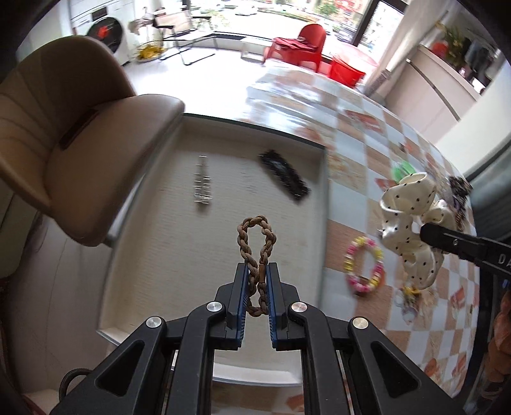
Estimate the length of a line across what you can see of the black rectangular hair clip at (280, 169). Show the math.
Real size ≈ 7.8 cm
Edge pixels: (265, 152), (304, 195)
Size in pixels = √((304 - 265)² + (195 - 152)²) = 58 px
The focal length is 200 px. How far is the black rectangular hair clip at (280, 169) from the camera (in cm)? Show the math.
Distance from the camera = focal length · real size / size in pixels = 200 · 7.8 / 58 = 26.9 cm
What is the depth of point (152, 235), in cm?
19.9
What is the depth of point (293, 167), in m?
0.264
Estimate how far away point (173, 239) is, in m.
0.202
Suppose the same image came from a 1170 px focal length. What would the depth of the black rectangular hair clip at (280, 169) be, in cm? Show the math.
Distance from the camera = focal length · real size / size in pixels = 1170 · 7.8 / 58 = 157.3 cm
